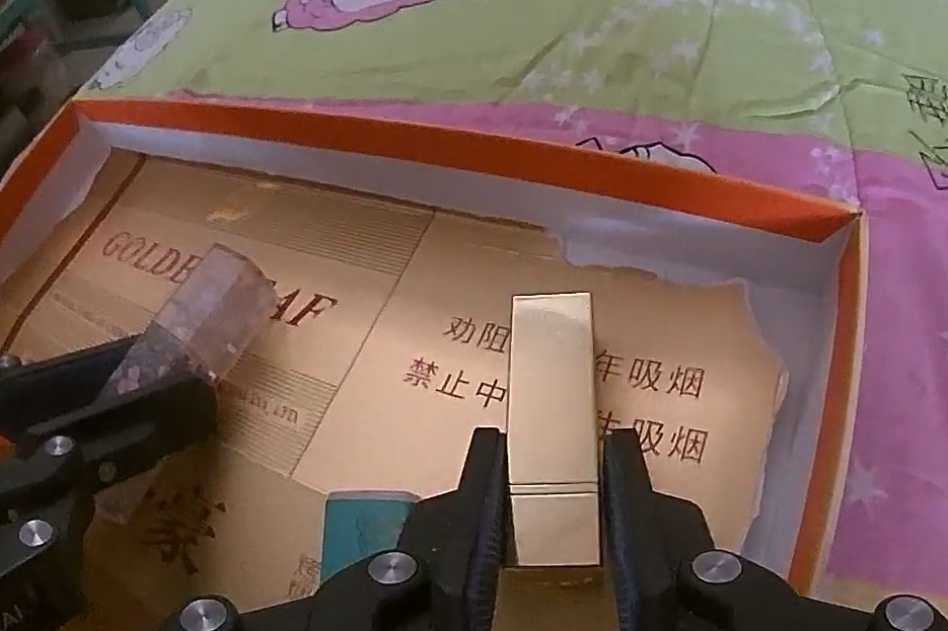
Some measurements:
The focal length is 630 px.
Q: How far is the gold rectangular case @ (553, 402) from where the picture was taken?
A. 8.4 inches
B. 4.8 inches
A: B
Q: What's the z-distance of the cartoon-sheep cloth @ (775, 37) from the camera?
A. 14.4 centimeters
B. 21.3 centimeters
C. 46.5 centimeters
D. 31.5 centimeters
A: B
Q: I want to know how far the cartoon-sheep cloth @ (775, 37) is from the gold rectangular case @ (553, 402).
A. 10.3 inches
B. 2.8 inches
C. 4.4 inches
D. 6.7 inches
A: D
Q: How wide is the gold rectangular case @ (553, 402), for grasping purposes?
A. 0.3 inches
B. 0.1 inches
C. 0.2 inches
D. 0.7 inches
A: D
